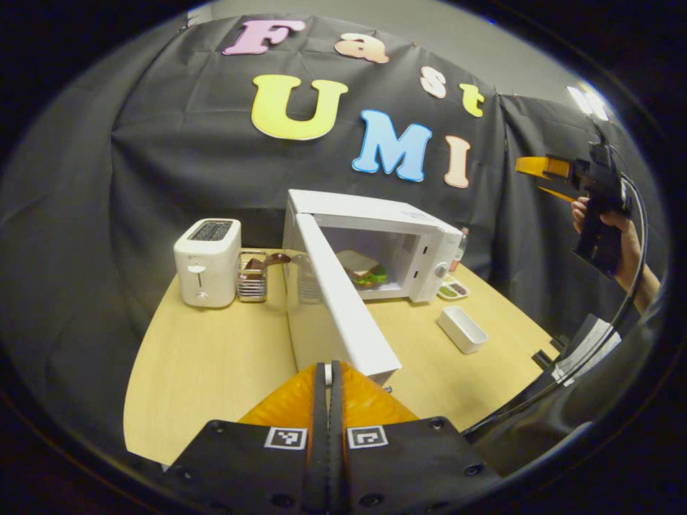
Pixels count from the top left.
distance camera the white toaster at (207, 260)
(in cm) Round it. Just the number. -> 41
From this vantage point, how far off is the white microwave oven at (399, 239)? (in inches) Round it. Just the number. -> 27
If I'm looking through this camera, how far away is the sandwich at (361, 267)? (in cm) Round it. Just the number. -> 67
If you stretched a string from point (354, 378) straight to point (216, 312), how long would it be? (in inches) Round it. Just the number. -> 19
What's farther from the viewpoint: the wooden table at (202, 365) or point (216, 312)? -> point (216, 312)
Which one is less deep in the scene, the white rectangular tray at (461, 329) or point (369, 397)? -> point (369, 397)
